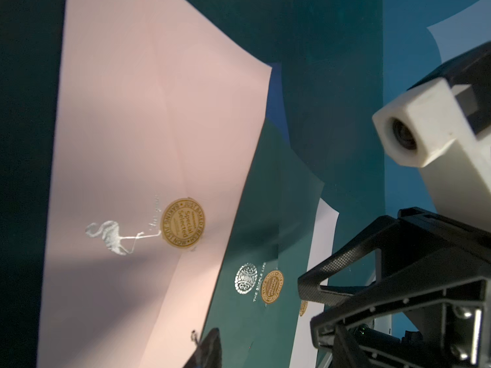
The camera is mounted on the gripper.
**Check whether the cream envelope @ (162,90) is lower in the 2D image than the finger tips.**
no

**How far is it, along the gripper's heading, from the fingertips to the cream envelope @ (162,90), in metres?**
0.060 metres

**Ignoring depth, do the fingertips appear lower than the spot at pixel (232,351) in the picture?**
no

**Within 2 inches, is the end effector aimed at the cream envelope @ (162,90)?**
no

